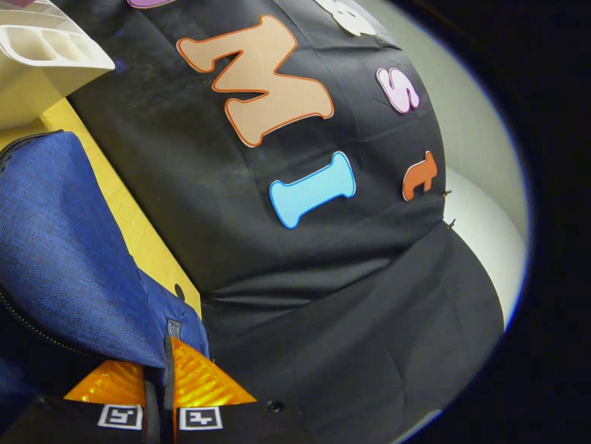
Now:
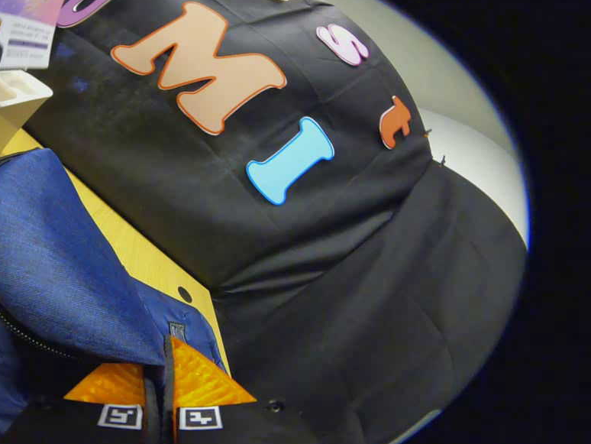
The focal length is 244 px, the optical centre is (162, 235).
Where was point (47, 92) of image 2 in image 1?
[110, 64]
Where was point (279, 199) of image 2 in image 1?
[292, 223]
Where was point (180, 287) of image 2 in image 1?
[176, 284]
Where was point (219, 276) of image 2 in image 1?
[214, 282]
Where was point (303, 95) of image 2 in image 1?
[344, 130]
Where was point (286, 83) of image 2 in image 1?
[332, 115]
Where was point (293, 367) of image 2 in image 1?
[257, 385]
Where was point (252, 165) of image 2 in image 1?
[276, 185]
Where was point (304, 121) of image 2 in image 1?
[336, 155]
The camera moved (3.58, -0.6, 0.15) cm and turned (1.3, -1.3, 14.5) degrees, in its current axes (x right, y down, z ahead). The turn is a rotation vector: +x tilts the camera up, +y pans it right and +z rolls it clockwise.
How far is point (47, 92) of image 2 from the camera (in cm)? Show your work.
In image 1: (110, 64)
Lens distortion: too large to triangulate
Estimated depth: about 29.9 cm
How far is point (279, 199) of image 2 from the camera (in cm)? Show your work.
In image 1: (292, 223)
Lens distortion: too large to triangulate
Estimated depth: about 63.1 cm
